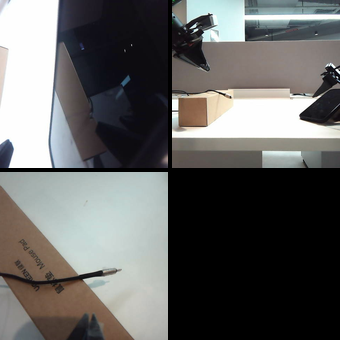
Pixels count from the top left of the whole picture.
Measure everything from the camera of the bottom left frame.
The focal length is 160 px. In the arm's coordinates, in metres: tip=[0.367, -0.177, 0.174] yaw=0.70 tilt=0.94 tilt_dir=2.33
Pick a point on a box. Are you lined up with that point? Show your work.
Box: at (32, 252)
Where the gripper would land, going straight down: (100, 324)
Gap right in the image ≈ -0.086 m
Gap up in the image ≈ 0.079 m
Image right, in the arm's axes = (cos(yaw), sin(yaw)) = (cos(0.70), sin(0.70)) = (0.765, 0.644)
Image up, in the arm's axes = (-sin(yaw), cos(yaw)) = (-0.644, 0.765)
Move = gap right * image right + gap up * image up = -0.086 * (0.765, 0.644) + 0.079 * (-0.644, 0.765) = (-0.117, 0.005) m
Goal = tip + move = (0.367, -0.177) + (-0.117, 0.005) = (0.250, -0.172) m
Length of the move = sqrt((-0.117)^2 + 0.005^2) = 0.117 m
Lined up (within 0.02 m)? 0.117 >= 0.02, so no
